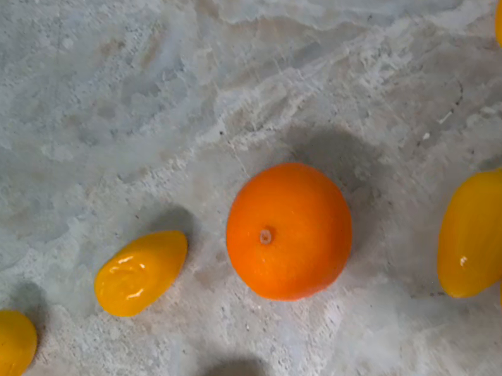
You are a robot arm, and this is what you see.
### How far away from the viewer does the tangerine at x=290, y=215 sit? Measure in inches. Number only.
5.1

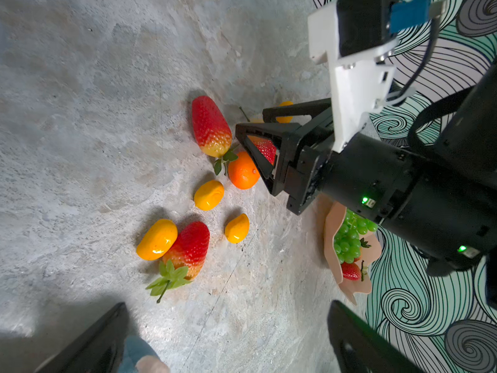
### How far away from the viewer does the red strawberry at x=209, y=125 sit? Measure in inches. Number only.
8.2

